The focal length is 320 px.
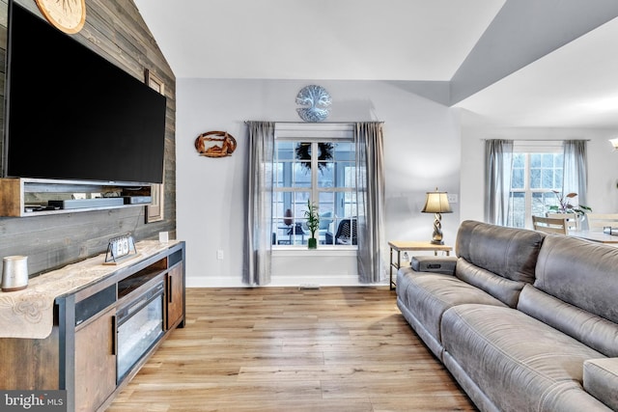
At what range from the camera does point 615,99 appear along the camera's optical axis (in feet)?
12.2

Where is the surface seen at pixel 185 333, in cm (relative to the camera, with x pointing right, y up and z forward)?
(-108, -112, 284)

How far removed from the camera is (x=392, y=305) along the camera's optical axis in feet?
11.6

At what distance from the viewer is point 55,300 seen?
1.41m

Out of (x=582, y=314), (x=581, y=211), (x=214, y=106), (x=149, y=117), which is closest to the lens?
(x=582, y=314)

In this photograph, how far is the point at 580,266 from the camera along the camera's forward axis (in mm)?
1819

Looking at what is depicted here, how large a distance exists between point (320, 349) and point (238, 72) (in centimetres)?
335

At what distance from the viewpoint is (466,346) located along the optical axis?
6.14 feet

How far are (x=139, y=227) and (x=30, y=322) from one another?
190cm

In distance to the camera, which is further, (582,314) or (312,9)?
(312,9)

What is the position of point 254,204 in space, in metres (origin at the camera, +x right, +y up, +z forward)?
(-0.69, 0.02, 4.09)

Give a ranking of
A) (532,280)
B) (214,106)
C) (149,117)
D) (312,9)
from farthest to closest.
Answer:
1. (214,106)
2. (312,9)
3. (149,117)
4. (532,280)

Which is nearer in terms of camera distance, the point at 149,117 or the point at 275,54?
the point at 149,117

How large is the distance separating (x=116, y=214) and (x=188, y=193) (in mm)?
1450

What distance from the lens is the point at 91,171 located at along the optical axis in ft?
6.85

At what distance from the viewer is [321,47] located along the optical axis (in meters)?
3.69

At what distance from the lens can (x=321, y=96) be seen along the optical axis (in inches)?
163

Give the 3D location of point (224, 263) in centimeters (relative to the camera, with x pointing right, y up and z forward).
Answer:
(-111, -76, 422)

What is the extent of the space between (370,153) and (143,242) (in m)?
2.78

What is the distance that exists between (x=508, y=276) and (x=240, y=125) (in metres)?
3.35

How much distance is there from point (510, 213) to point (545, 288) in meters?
3.89

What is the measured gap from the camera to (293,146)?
171 inches

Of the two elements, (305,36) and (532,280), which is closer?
(532,280)
